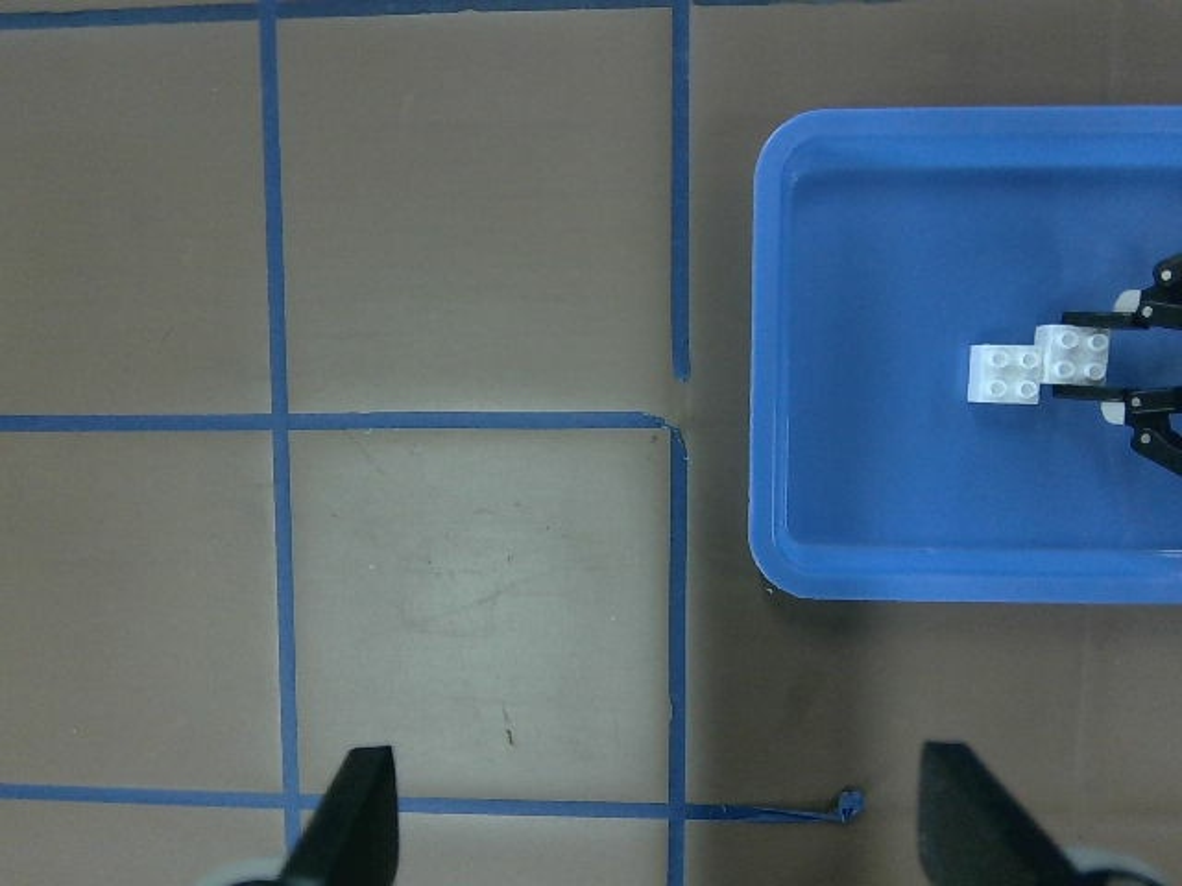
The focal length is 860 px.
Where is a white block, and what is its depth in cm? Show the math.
Location: (1003, 370)
Endpoints: (970, 374), (1042, 374)
Size in pixels = 1042 - 970 = 72 px
Real size: about 3.8 cm
Depth = focal length * real size / size in pixels = 860 * 3.8 / 72 = 45.4 cm
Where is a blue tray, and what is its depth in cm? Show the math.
Location: (929, 231)
Endpoints: (965, 109), (965, 598)
Size in pixels = 598 - 109 = 489 px
Real size: about 26.5 cm
Depth = focal length * real size / size in pixels = 860 * 26.5 / 489 = 46.6 cm
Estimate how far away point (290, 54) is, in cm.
50.4
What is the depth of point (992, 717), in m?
0.51
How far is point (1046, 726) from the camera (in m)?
0.51
